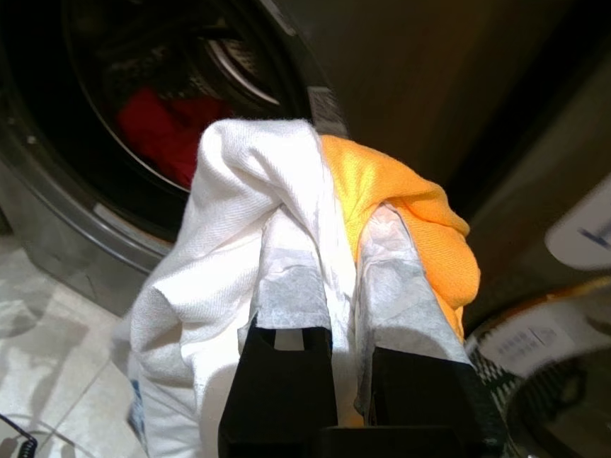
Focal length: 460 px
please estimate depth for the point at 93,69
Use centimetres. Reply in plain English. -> The point at 93,69 sits 72.6cm from the camera.
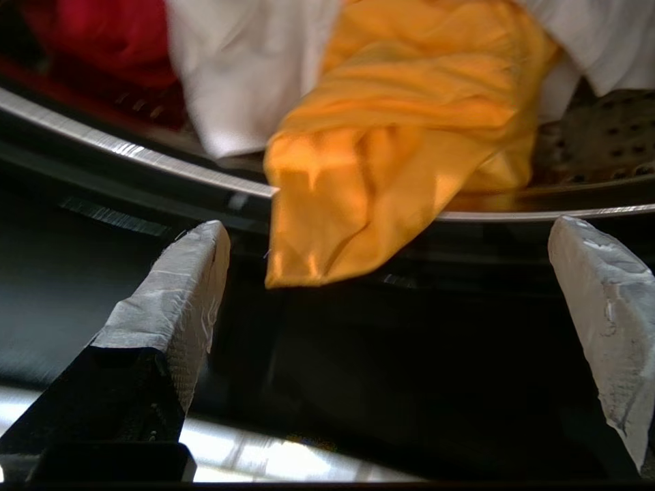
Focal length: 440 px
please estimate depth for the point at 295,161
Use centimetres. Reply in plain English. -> The point at 295,161 sits 16.8cm from the camera.
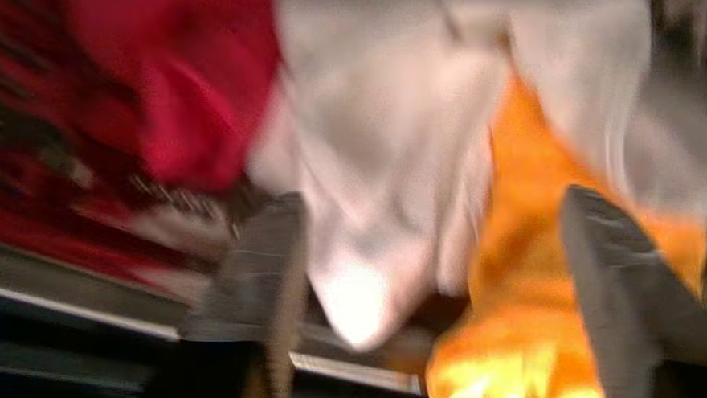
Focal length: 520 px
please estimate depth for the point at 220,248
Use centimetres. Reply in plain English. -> The point at 220,248 sits 20.1cm from the camera.
